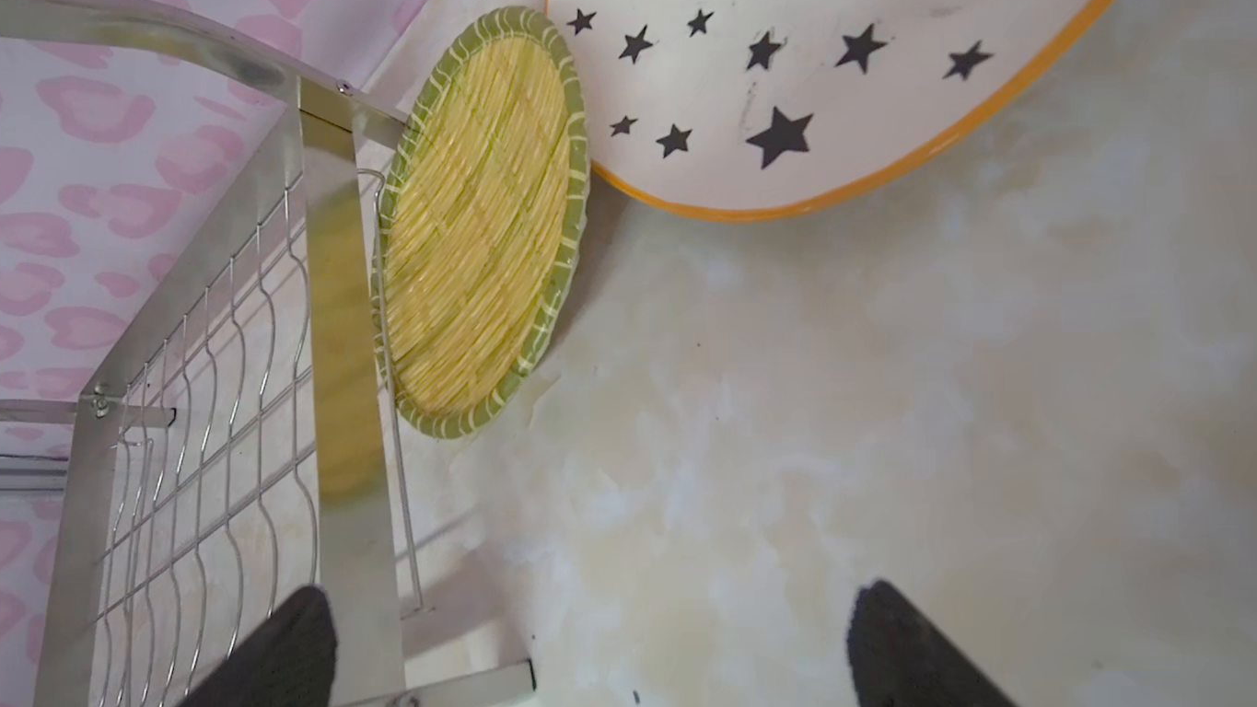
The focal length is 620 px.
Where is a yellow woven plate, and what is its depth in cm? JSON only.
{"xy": [489, 176], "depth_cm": 29.3}
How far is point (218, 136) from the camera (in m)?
0.49
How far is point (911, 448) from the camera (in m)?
0.17
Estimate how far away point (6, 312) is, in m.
0.57
